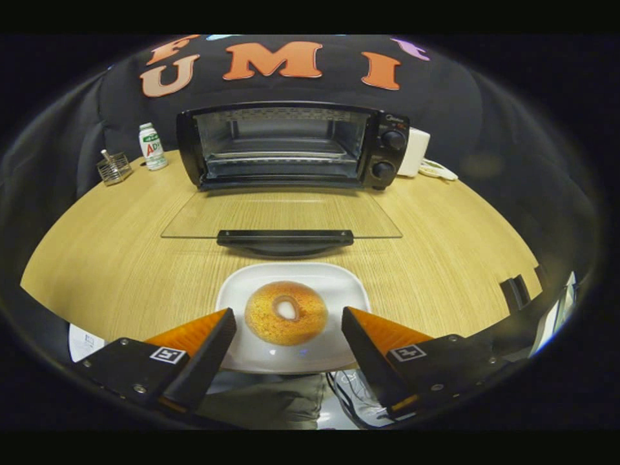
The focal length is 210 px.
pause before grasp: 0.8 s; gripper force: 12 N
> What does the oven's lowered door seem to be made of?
It seems to be mostly clear glass.
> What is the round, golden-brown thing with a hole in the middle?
It looks like a bagel.
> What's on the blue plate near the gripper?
The plate is white; it holds a bagel-like ring.
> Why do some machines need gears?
Gears pass on motion and can trade speed for turning force.
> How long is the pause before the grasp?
0.8 s
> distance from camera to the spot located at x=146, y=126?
~40.4 centimetres
